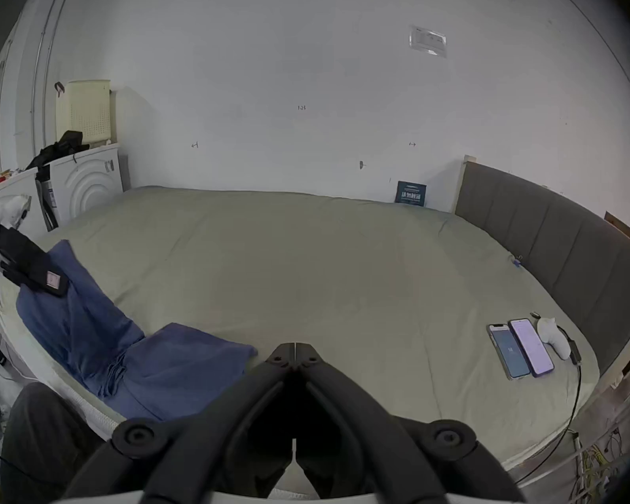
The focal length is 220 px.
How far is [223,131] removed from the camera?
1.068 meters

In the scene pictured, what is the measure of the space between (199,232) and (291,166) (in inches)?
27.23

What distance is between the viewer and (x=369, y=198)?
1.218m

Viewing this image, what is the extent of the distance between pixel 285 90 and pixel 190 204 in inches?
29.51

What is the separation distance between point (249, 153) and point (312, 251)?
0.825 metres

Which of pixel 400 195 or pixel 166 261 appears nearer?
pixel 166 261

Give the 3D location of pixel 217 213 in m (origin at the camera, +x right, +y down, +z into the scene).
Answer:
(-0.378, -0.150, 0.808)

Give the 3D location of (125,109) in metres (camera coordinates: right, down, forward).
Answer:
(-1.287, -0.985, 0.954)

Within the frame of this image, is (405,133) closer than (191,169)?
Yes

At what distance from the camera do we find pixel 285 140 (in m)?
1.089

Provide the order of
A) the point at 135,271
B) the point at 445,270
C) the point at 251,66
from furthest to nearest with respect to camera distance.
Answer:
the point at 251,66, the point at 445,270, the point at 135,271

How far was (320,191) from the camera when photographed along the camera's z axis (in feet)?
3.987

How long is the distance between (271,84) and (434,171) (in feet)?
3.281

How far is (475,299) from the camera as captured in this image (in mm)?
463

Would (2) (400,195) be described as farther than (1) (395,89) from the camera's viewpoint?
Yes

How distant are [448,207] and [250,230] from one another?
1.147 meters

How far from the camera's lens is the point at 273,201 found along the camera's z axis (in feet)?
3.218

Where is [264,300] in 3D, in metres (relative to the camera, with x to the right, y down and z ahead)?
(-0.096, 0.095, 0.424)

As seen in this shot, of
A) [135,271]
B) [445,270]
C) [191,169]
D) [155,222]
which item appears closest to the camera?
[135,271]

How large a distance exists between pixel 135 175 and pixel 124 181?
0.137m

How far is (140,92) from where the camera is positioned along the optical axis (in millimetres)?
910

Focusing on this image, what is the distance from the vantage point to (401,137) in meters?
1.044

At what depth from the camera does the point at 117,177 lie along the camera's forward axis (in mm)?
1048
